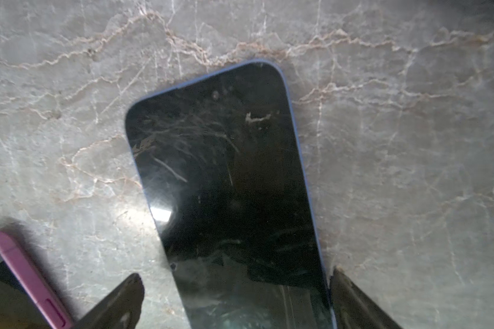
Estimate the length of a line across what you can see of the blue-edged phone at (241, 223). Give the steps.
True size ≈ 7.2 cm
Endpoints: (162, 245), (310, 204)
Size in pixels = √((310 − 162)² + (245 − 204)²) = 154 px
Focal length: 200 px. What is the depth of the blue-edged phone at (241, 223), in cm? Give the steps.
Distance from the camera = focal length × true size ÷ size in pixels = 200 × 7.2 ÷ 154 = 9.4 cm
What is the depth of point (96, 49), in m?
0.093
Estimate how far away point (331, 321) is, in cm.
9.6
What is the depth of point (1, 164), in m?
0.109
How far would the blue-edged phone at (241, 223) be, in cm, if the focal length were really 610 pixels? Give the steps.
Distance from the camera = focal length × true size ÷ size in pixels = 610 × 7.2 ÷ 154 = 28.5 cm
